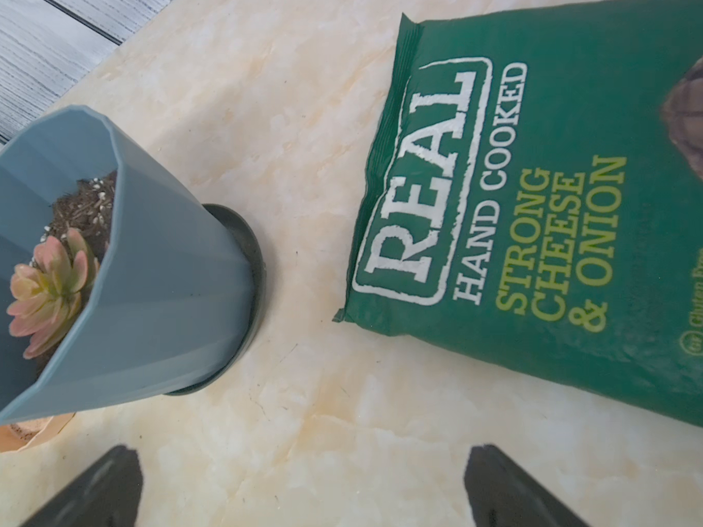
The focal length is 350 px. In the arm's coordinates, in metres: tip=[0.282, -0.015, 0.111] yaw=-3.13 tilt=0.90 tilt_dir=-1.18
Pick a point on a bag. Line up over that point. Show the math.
Bag: at (578, 237)
Spot straight below the gripper: (387, 423)
Error right in the picture ≈ 0.091 m
Error up in the picture ≈ 0.072 m
Picture right, in the arm's axes = (cos(yaw), sin(yaw)) = (cos(-3.13), sin(-3.13)) = (-1.000, -0.012)
Picture up, in the arm's axes = (-sin(yaw), cos(yaw)) = (0.012, -1.000)
Move = error right * picture right + error up * picture up = 0.091 * (-1.000, -0.012) + 0.072 * (0.012, -1.000) = (-0.090, -0.073) m
Goal = tip + move = (0.282, -0.015) + (-0.090, -0.073) = (0.192, -0.088) m
Length of the move = sqrt((-0.090)^2 + (-0.073)^2) = 0.116 m
Lined up before moving (within 0.02 m)? 0.116 >= 0.02, so no
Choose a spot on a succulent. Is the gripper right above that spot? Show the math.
Succulent: at (51, 284)
Spot straight below the gripper: (387, 423)
Error right in the picture ≈ -0.135 m
Error up in the picture ≈ 0.059 m
Picture right, in the arm's axes = (cos(yaw), sin(yaw)) = (cos(-3.13), sin(-3.13)) = (-1.000, -0.012)
Picture up, in the arm's axes = (-sin(yaw), cos(yaw)) = (0.012, -1.000)
Move = error right * picture right + error up * picture up = -0.135 * (-1.000, -0.012) + 0.059 * (0.012, -1.000) = (0.136, -0.057) m
Goal = tip + move = (0.282, -0.015) + (0.136, -0.057) = (0.418, -0.072) m
Length of the move = sqrt(0.136^2 + (-0.057)^2) = 0.147 m
Lined up (within 0.02 m)? 0.147 >= 0.02, so no
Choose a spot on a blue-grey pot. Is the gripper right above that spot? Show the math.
Blue-grey pot: at (158, 331)
Spot straight below the gripper: (387, 423)
Error right in the picture ≈ -0.080 m
Error up in the picture ≈ 0.037 m
Picture right, in the arm's axes = (cos(yaw), sin(yaw)) = (cos(-3.13), sin(-3.13)) = (-1.000, -0.012)
Picture up, in the arm's axes = (-sin(yaw), cos(yaw)) = (0.012, -1.000)
Move = error right * picture right + error up * picture up = -0.080 * (-1.000, -0.012) + 0.037 * (0.012, -1.000) = (0.080, -0.036) m
Goal = tip + move = (0.282, -0.015) + (0.080, -0.036) = (0.362, -0.051) m
Length of the move = sqrt(0.080^2 + (-0.036)^2) = 0.088 m
Lined up (within 0.02 m)? 0.088 >= 0.02, so no
